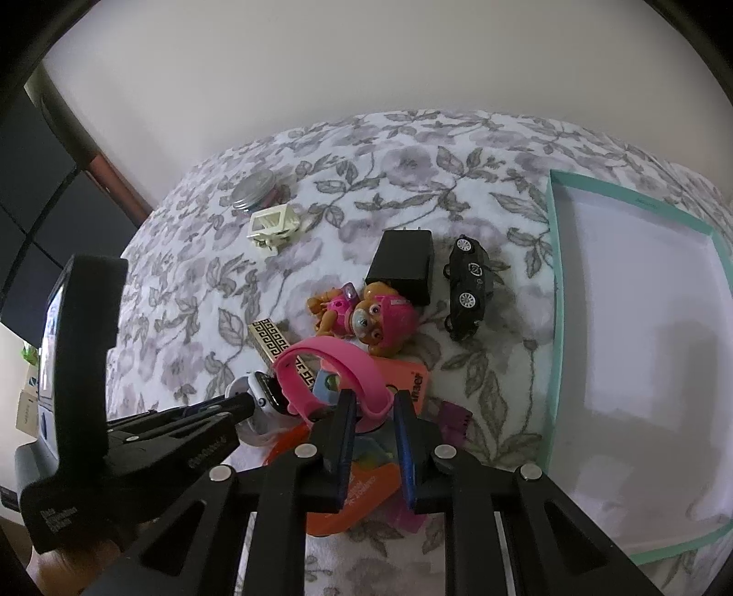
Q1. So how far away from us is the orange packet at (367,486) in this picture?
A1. 0.132 metres

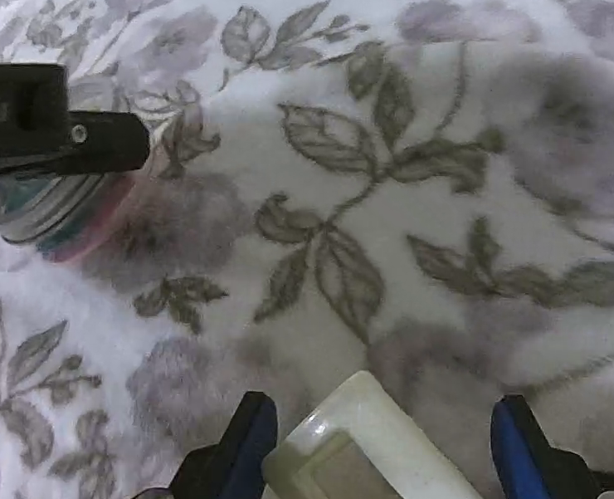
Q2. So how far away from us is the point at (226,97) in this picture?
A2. 0.223 metres

